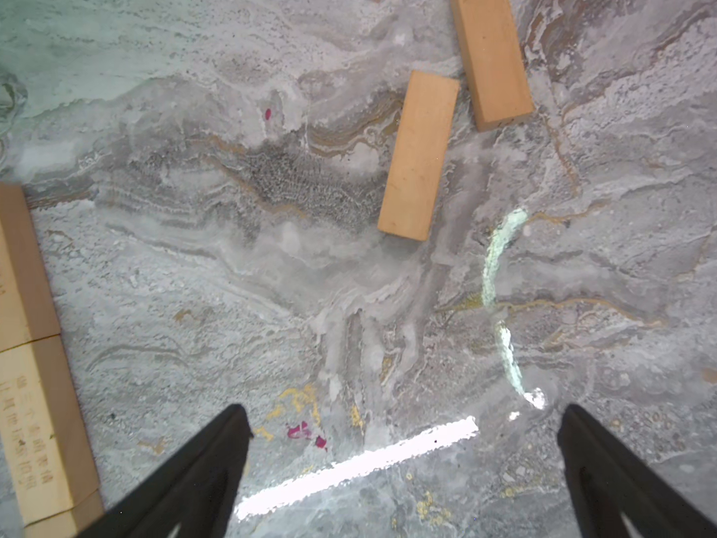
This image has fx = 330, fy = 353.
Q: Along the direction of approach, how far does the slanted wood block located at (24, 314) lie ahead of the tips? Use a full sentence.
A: The approach-axis offset between the TCP and the slanted wood block located at (24, 314) is 61 mm.
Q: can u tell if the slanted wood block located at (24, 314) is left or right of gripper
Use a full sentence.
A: For alignment with the slanted wood block located at (24, 314), the direction of travel is left.
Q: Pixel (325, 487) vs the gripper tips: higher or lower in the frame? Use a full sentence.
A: Pixel (325, 487) is lower in the frame.
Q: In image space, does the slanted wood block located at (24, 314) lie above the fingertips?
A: Yes.
